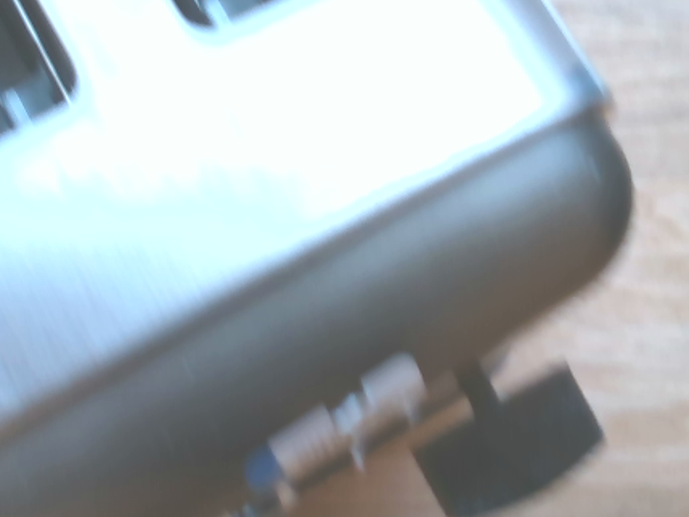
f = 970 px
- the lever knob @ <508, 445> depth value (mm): 192
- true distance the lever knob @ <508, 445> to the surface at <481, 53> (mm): 79
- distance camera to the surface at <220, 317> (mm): 143
